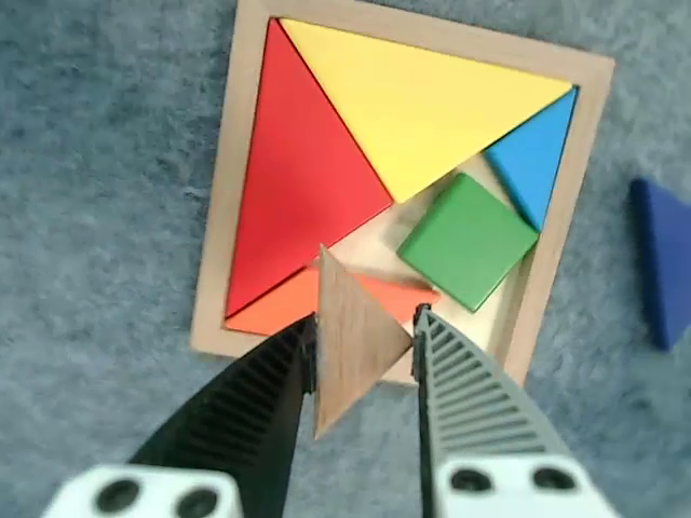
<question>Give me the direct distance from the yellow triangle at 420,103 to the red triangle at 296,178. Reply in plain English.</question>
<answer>That's roughly 1.8 in.</answer>
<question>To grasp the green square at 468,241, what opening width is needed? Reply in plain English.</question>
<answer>The green square at 468,241: about 1.4 in.</answer>
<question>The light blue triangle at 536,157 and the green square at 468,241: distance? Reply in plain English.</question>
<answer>Best guess: 1.4 in.</answer>
